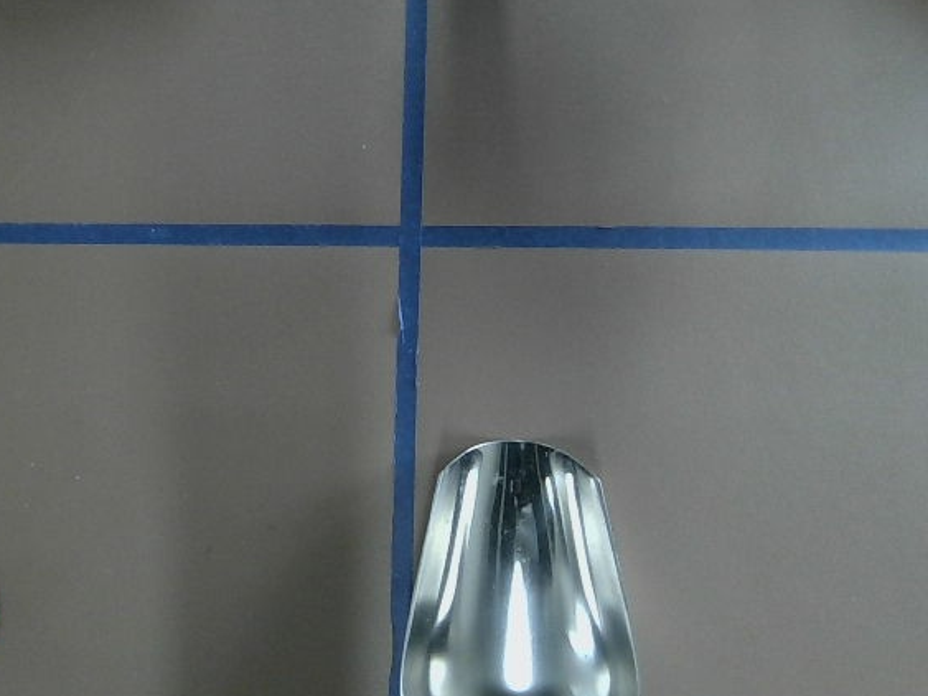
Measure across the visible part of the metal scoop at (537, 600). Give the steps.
Real size ≈ 9.2 cm
Edge pixels: (412, 600), (623, 600)
Apparent size = 623 - 412 = 211 px
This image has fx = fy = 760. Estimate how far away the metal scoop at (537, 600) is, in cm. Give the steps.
Distance = focal length · real size / apparent size = 760 · 9.2 / 211 = 33.1 cm
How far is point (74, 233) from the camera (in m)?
0.366
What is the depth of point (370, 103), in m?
0.356
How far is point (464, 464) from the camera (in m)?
0.346
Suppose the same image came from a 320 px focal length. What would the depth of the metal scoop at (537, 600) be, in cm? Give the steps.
Distance = focal length · real size / apparent size = 320 · 9.2 / 211 = 14.0 cm
